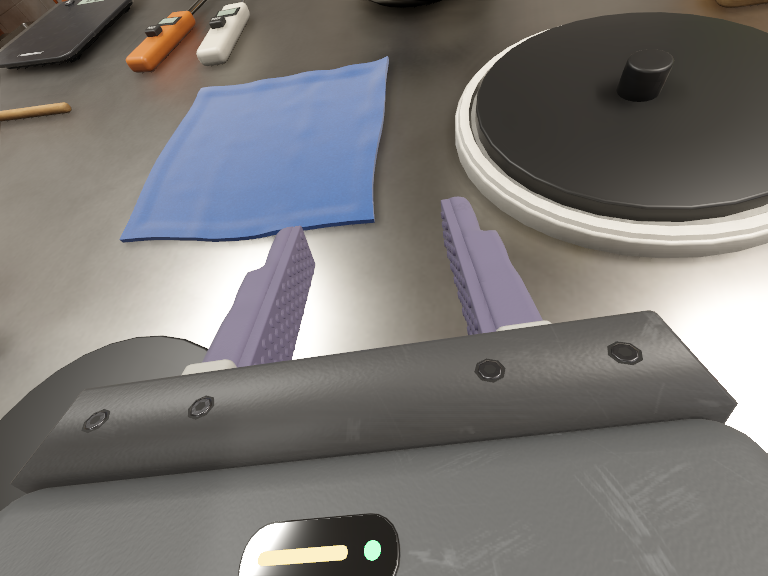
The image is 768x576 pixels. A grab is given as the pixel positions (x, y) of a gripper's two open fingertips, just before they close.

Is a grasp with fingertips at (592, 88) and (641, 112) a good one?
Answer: No

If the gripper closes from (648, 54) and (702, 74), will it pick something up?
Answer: No

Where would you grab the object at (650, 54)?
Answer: [[603, 80], [680, 88]]

